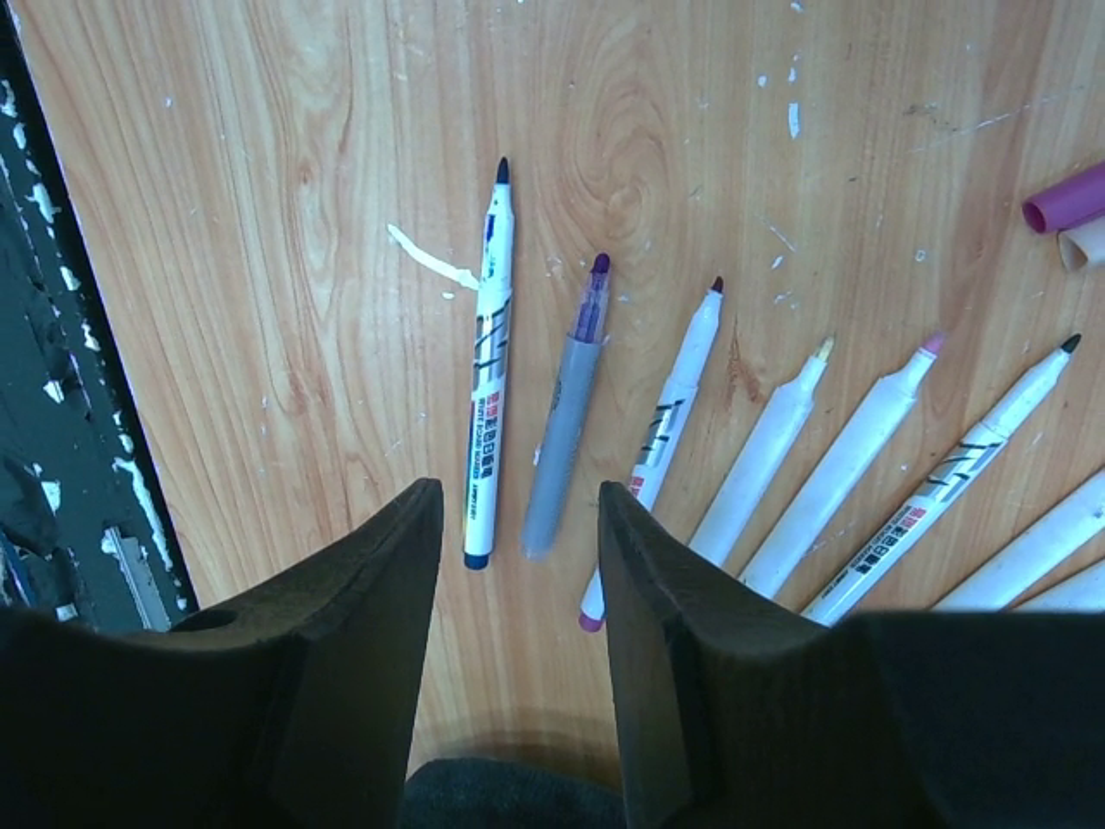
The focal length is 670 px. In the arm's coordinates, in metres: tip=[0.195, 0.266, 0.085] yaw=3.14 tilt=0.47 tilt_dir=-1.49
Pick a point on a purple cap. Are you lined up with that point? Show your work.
Purple cap: at (1073, 202)
Going straight down, the gripper lands at: (537, 383)
Error right in the picture: about 0.142 m
Error up in the picture: about 0.057 m
Picture right, in the arm's axes = (cos(yaw), sin(yaw)) = (cos(3.14), sin(3.14)) = (-1.000, 0.002)
Picture up, in the arm's axes = (-sin(yaw), cos(yaw)) = (-0.002, -1.000)
Move = error right * picture right + error up * picture up = 0.142 * (-1.000, 0.002) + 0.057 * (-0.002, -1.000) = (-0.142, -0.057) m
Target = tip + move = (0.195, 0.266) + (-0.142, -0.057) = (0.053, 0.209) m
Length of the move = sqrt((-0.142)^2 + (-0.057)^2) = 0.153 m
Lined up (within 0.02 m)? 0.153 >= 0.02, so no
